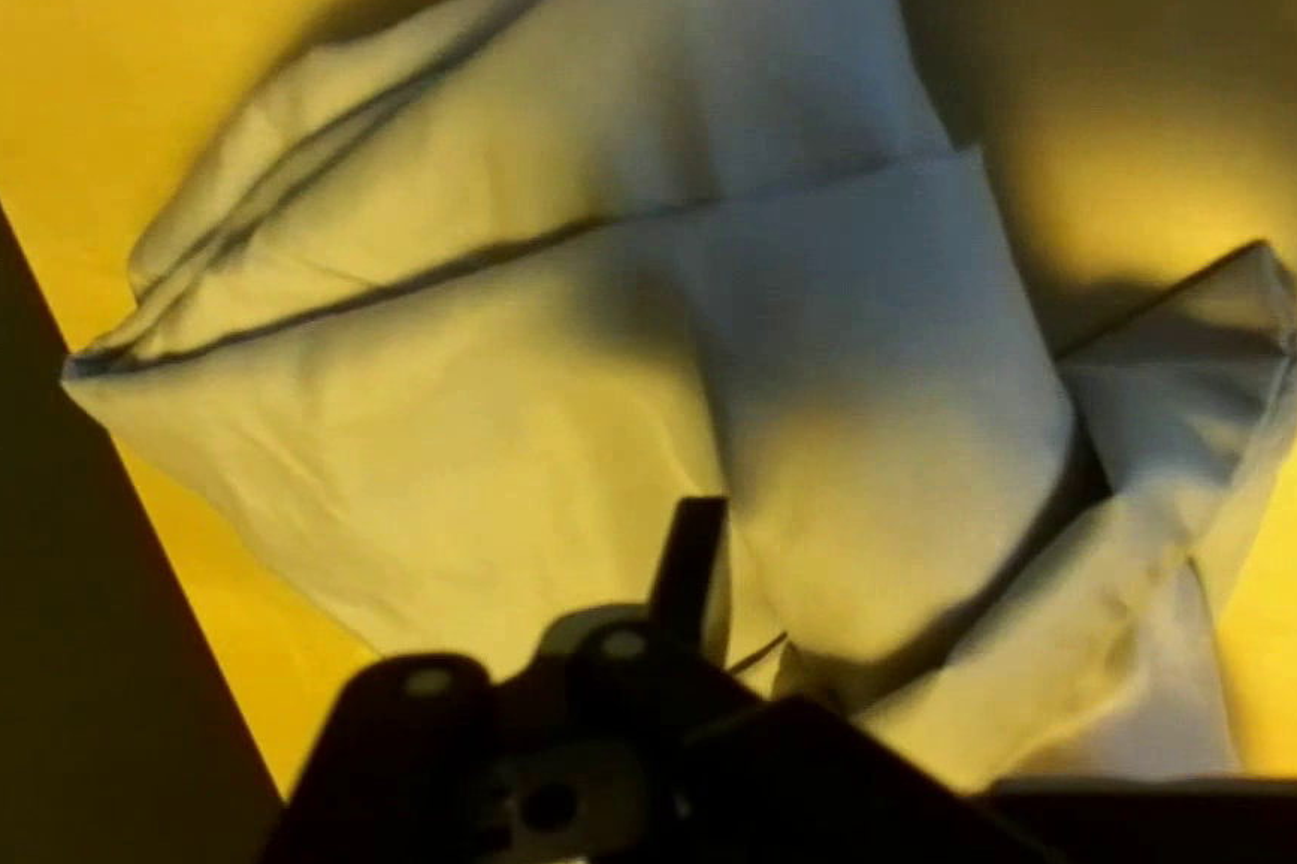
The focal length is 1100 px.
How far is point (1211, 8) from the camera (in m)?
0.179
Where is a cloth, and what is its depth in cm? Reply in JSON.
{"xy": [574, 271], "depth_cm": 16.1}
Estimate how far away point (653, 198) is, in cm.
15.6
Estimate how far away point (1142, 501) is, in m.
0.168
